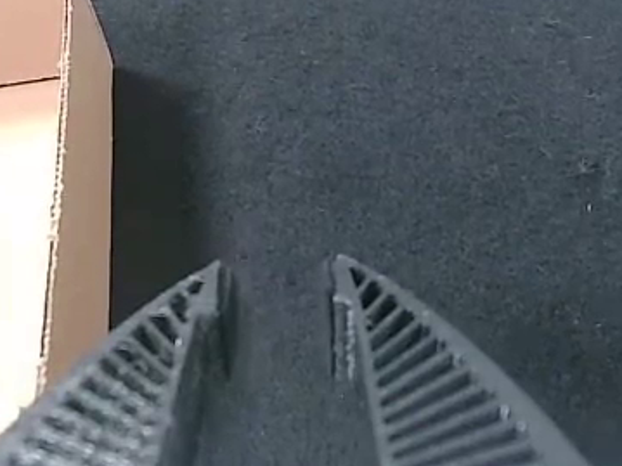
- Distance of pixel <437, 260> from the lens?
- 22.8 centimetres.
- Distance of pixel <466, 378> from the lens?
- 11.1 centimetres.
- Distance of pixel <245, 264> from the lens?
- 23.3 centimetres.
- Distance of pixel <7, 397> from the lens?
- 22.0 centimetres.
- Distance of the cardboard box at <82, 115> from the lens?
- 22.4 centimetres.
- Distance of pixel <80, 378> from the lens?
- 10.6 centimetres.
